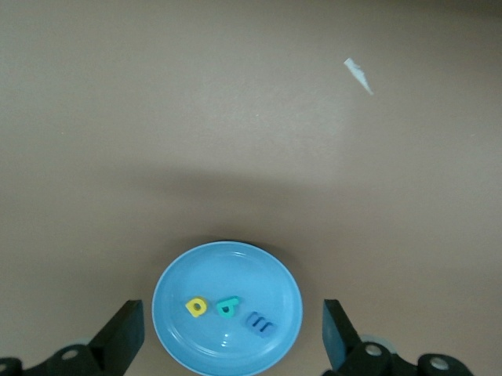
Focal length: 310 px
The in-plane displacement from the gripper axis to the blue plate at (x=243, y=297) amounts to 0.4 centimeters left and 10.7 centimeters down.
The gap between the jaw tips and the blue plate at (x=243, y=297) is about 27.1 centimeters.
